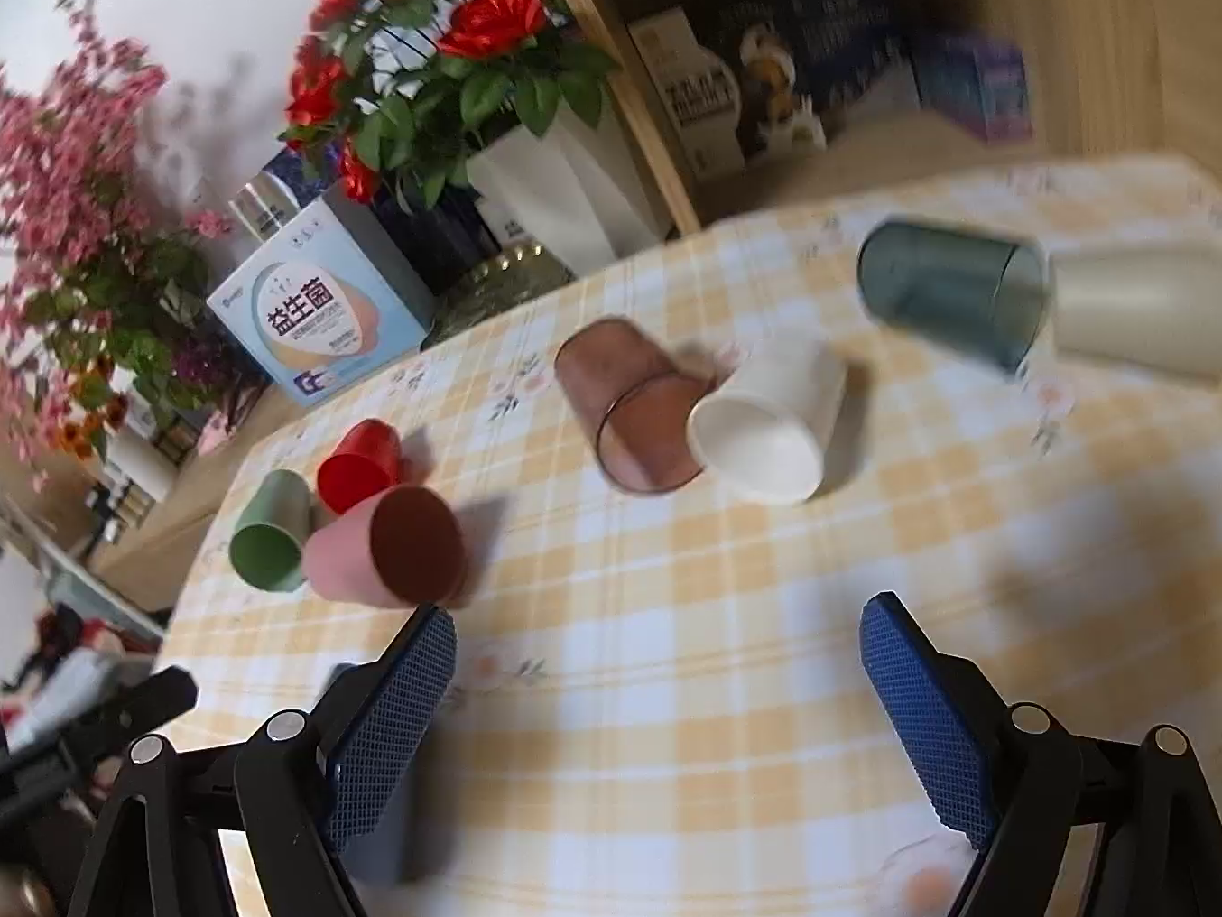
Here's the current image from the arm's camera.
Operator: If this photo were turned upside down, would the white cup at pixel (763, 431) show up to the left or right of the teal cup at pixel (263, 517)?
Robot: left
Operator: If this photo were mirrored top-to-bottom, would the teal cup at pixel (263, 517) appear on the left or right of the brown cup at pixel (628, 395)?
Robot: left
